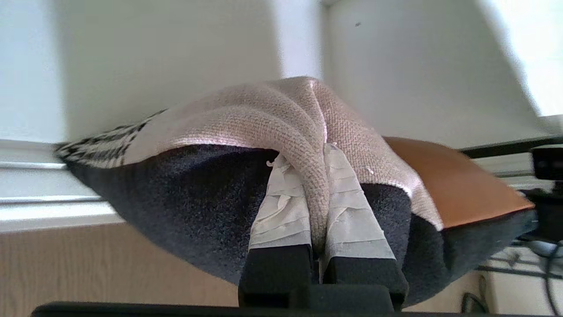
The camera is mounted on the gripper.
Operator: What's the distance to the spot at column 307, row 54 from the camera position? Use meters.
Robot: 0.764 m
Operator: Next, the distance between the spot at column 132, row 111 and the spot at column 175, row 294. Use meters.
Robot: 0.329 m
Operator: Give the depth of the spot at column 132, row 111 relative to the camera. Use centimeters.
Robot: 45.1 cm
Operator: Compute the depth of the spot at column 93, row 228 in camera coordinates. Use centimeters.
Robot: 45.0 cm
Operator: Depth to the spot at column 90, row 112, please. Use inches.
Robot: 16.3 in
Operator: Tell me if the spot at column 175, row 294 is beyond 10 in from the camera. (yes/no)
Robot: Yes
